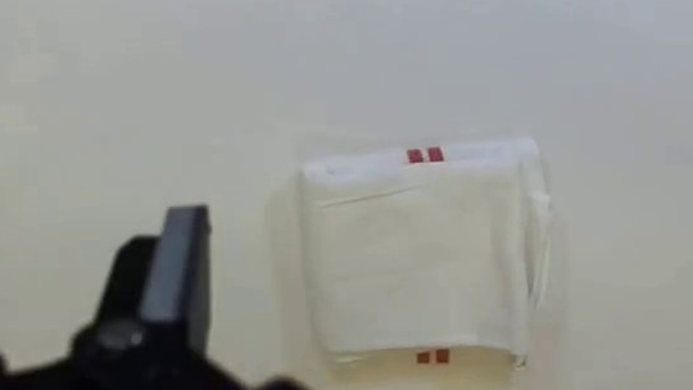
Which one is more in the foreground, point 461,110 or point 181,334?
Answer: Between point 461,110 and point 181,334, the one that comes first in depth is point 181,334.
